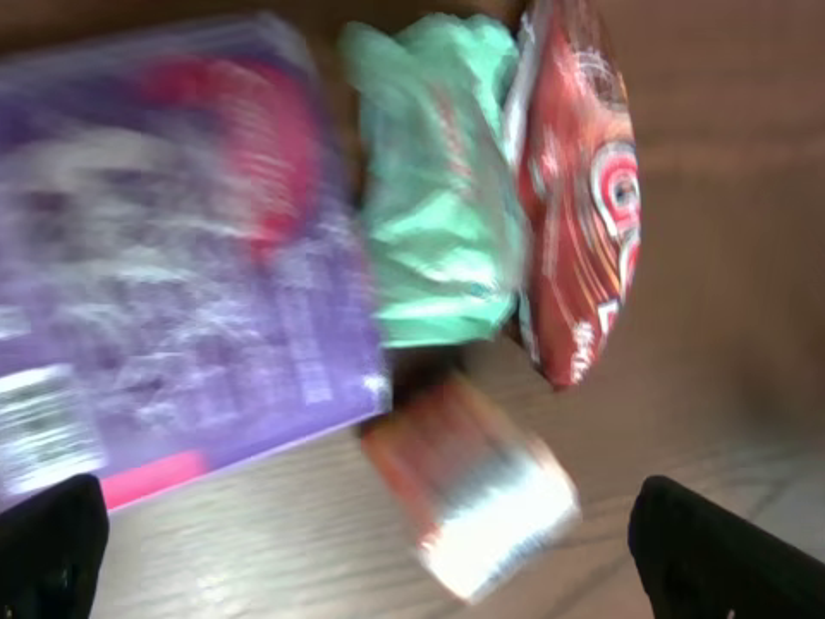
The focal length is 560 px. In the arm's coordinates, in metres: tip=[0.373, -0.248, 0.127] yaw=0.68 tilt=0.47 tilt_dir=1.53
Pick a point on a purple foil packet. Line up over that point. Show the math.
Purple foil packet: pixel (95, 195)
Going straight down, the gripper lands at: (280, 396)
Gap right in the image: about -0.048 m
Gap up in the image: about 0.057 m
Image right, in the arm's axes = (cos(yaw), sin(yaw)) = (cos(0.68), sin(0.68)) = (0.778, 0.629)
Image up, in the arm's axes = (-sin(yaw), cos(yaw)) = (-0.629, 0.778)
Move = gap right * image right + gap up * image up = -0.048 * (0.778, 0.629) + 0.057 * (-0.629, 0.778) = (-0.073, 0.014) m
Goal = tip + move = (0.373, -0.248) + (-0.073, 0.014) = (0.300, -0.234) m
Length of the move = sqrt((-0.073)^2 + 0.014^2) = 0.074 m
Lined up before the move (within 0.02 m)? 0.074 >= 0.02, so no
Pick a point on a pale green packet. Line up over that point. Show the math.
Pale green packet: pixel (427, 76)
Going straight down, the gripper lands at: (280, 396)
Gap right in the image: about 0.050 m
Gap up in the image: about 0.100 m
Image right, in the arm's axes = (cos(yaw), sin(yaw)) = (cos(0.68), sin(0.68)) = (0.778, 0.629)
Image up, in the arm's axes = (-sin(yaw), cos(yaw)) = (-0.629, 0.778)
Move = gap right * image right + gap up * image up = 0.050 * (0.778, 0.629) + 0.100 * (-0.629, 0.778) = (-0.024, 0.109) m
Goal = tip + move = (0.373, -0.248) + (-0.024, 0.109) = (0.349, -0.139) m
Length of the move = sqrt((-0.024)^2 + 0.109^2) = 0.112 m
Lined up before the move (within 0.02 m)? 0.112 >= 0.02, so no
